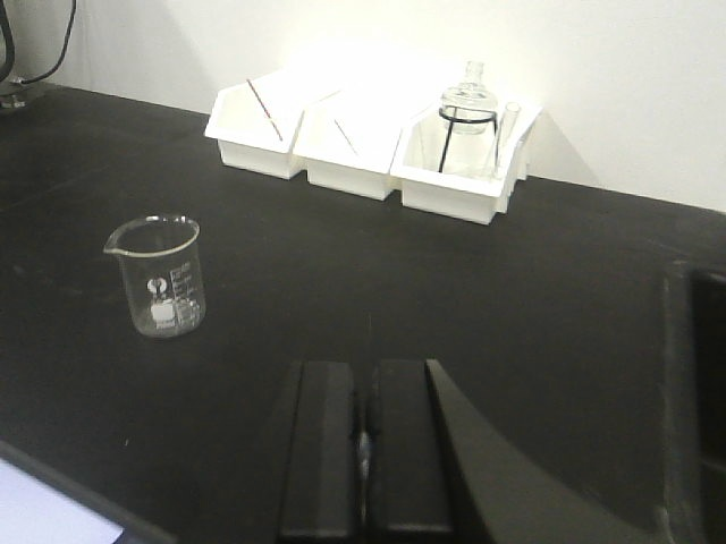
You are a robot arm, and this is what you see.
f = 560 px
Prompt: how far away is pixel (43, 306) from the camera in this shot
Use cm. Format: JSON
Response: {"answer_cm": 57}

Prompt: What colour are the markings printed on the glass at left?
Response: white

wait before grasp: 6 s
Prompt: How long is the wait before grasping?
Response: The wait before grasping is 6 s.

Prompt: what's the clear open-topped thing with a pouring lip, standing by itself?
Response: a glass beaker

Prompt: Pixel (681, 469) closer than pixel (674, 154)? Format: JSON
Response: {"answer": true}

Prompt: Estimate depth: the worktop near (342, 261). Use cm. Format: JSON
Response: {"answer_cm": 66}

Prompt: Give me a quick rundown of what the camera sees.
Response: A dark tabletop runs back to a pale wall, with a clear glass beaker standing on the left. Three white bins sit in a row near the wall, the right one holding glassware and a dark ring stand. The dark gripper jaws show at the bottom of the frame.

